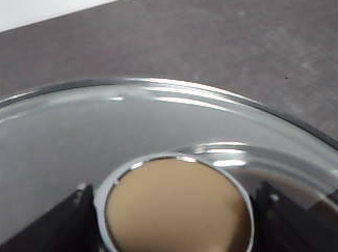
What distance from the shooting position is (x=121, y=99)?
0.703 feet

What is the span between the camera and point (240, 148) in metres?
0.205

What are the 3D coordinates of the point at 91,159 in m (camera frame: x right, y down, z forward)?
(-0.033, 0.014, 0.199)

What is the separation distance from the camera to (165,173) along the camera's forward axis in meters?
0.127

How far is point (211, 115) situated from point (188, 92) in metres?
0.016

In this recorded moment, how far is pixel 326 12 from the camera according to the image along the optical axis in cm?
74.5

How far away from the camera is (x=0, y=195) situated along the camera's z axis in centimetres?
18.8

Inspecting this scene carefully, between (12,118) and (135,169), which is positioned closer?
(135,169)

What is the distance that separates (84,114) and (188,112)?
1.83 inches

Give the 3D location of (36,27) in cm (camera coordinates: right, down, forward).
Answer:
(-21.1, -15.7, 74.7)

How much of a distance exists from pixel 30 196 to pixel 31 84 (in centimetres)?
49.1

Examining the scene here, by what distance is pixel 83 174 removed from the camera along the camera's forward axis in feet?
0.643

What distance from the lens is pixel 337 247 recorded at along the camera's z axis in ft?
0.307

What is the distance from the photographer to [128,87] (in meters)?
0.218

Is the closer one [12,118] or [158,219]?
[158,219]

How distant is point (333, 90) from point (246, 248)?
0.555 m

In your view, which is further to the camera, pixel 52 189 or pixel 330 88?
pixel 330 88
